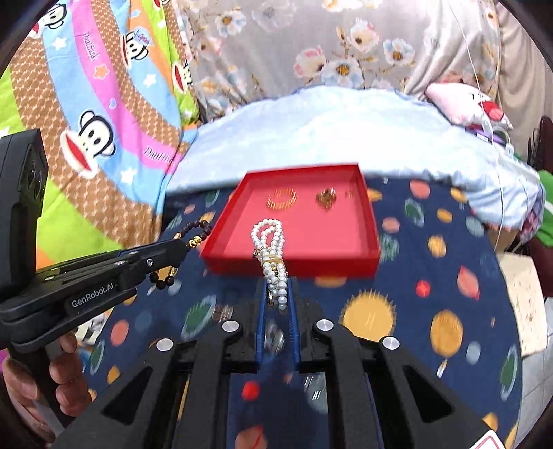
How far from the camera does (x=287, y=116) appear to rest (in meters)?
0.793

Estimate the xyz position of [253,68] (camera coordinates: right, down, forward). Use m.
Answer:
(-0.131, -0.871, 0.891)

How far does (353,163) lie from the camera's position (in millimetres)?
392

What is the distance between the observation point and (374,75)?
2.619 ft

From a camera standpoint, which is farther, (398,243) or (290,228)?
(290,228)

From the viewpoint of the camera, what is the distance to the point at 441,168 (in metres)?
0.357

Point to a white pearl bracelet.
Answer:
[268, 235]

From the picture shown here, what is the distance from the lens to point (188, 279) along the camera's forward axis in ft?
1.074

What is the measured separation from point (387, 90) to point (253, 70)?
2.363ft

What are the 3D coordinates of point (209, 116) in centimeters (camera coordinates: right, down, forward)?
(-40.0, -68.7, 108.5)

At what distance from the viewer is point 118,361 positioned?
222 millimetres

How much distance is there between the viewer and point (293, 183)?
1.470 feet

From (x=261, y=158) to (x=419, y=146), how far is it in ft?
1.407

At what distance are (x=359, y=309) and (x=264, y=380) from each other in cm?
14.0

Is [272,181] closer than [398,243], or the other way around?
[398,243]

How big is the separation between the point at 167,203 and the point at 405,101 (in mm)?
1137

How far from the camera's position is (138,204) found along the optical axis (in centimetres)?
48.9

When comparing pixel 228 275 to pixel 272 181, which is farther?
pixel 272 181
